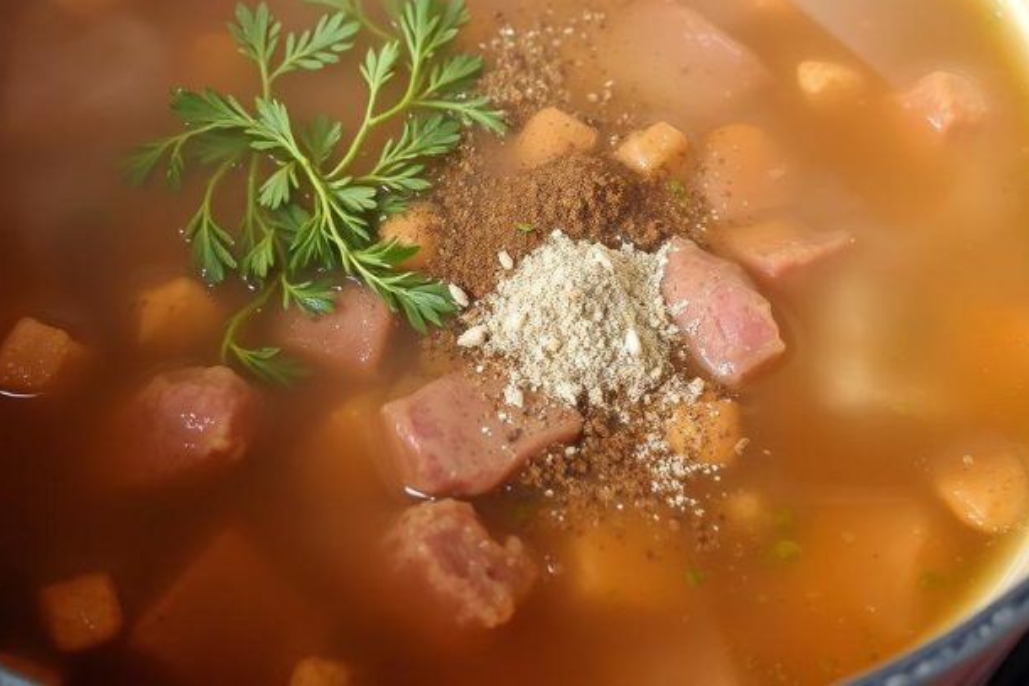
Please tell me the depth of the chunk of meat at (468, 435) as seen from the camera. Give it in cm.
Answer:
35.2
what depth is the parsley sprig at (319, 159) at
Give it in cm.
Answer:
38.5
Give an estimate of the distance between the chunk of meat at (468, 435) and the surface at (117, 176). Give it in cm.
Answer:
8.4
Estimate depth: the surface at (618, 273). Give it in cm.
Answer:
36.4
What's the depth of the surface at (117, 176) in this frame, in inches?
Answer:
15.1
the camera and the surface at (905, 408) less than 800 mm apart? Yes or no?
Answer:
Yes.
